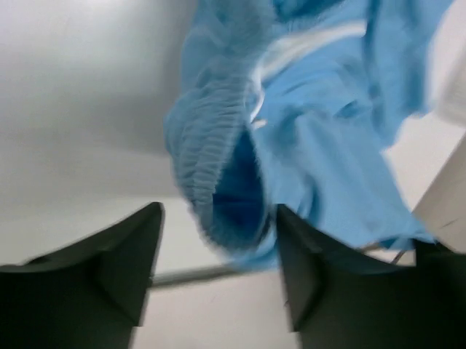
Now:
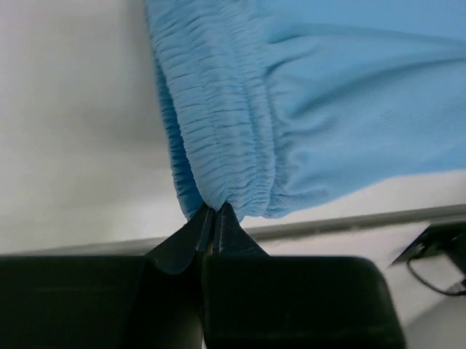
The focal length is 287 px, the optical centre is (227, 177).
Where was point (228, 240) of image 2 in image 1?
on the gripper
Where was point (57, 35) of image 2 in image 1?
[49, 129]
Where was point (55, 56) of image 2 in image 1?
[44, 140]
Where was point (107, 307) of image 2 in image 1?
on the gripper
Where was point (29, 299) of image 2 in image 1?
on the gripper
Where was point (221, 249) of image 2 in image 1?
on the gripper
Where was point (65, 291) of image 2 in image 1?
on the gripper
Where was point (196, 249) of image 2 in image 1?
on the gripper
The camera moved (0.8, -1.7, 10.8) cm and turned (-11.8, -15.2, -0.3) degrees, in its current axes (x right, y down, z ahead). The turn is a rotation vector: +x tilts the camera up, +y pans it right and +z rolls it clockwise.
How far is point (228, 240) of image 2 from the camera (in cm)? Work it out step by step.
Match in image 1: it moves with the camera, so can't triangulate
Depth by eye ≈ 9.2 cm
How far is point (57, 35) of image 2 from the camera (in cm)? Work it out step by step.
Match in image 1: (49, 129)
Lens distortion: small
Corrected for the turn = (49, 129) rotated by (11.8, 15.2, 0.3) degrees = (136, 74)
Parallax in x = 136 - 57 = 79 px
Pixels from centre = 136 - 227 = -91 px
Depth = (focal length · move right - pixels from centre · move ahead) / parallax = (287 · 0.8 - (-91) · 10.8) / 79 = (229.6 - (-982.8)) / 79 = 1212.4 / 79 = 15.3 cm
